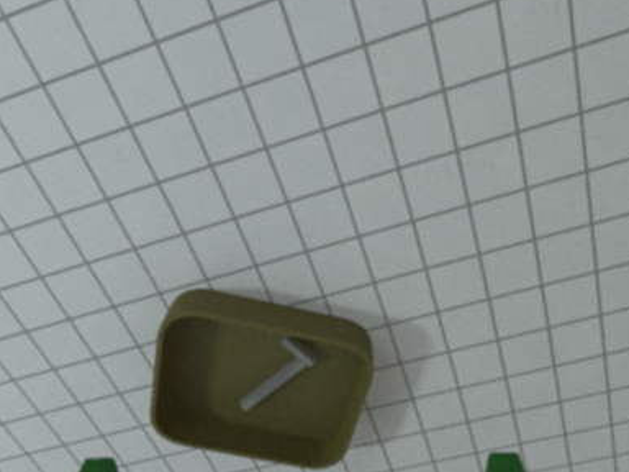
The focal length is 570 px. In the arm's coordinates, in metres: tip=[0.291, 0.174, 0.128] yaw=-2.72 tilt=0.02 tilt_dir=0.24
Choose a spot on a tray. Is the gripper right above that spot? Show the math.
Tray: at (243, 363)
Going straight down, the gripper lands at: (330, 169)
Offset right in the image: about -0.061 m
Offset up in the image: about -0.131 m
Image right, in the arm's axes = (cos(yaw), sin(yaw)) = (cos(-2.72), sin(-2.72)) = (-0.912, -0.409)
Image up, in the arm's axes = (-sin(yaw), cos(yaw)) = (0.409, -0.912)
Move = offset right * image right + offset up * image up = -0.061 * (-0.912, -0.409) + (-0.131) * (0.409, -0.912) = (0.002, 0.144) m
Goal = tip + move = (0.291, 0.174) + (0.002, 0.144) = (0.293, 0.318) m
Distance to move = sqrt(0.002^2 + 0.144^2) = 0.144 m
Lined up (within 0.02 m)? 0.144 >= 0.02, so no
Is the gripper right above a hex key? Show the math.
Hex key: at (282, 374)
Going straight down, the gripper lands at: (330, 169)
Offset right in the image: about -0.035 m
Offset up in the image: about -0.136 m
Image right, in the arm's axes = (cos(yaw), sin(yaw)) = (cos(-2.72), sin(-2.72)) = (-0.912, -0.409)
Image up, in the arm's axes = (-sin(yaw), cos(yaw)) = (0.409, -0.912)
Move = offset right * image right + offset up * image up = -0.035 * (-0.912, -0.409) + (-0.136) * (0.409, -0.912) = (-0.024, 0.138) m
Goal = tip + move = (0.291, 0.174) + (-0.024, 0.138) = (0.267, 0.312) m
Distance to move = sqrt((-0.024)^2 + 0.138^2) = 0.140 m
Lined up (within 0.02 m)? 0.140 >= 0.02, so no
